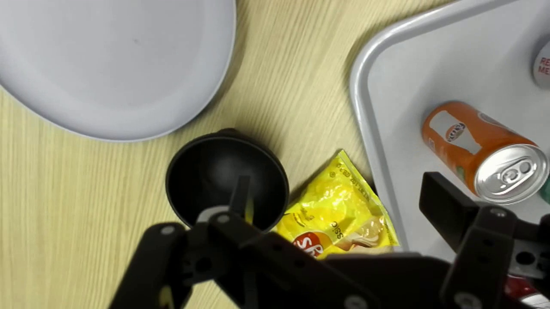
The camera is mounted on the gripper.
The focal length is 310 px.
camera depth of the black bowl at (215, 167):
0.352 m
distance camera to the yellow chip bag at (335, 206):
0.344 m
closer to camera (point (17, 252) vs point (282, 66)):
point (282, 66)
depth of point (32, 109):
0.328 m
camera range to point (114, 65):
0.317 m
